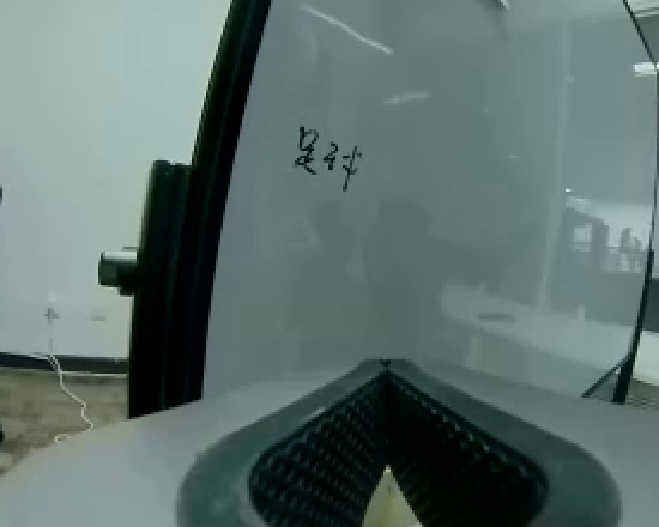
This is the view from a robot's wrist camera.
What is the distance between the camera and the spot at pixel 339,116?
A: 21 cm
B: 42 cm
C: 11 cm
A
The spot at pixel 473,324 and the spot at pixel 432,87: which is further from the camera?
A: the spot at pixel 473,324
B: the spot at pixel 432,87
A
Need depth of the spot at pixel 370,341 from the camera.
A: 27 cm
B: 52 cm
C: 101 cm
A
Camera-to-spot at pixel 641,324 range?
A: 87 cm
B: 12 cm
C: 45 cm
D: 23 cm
A
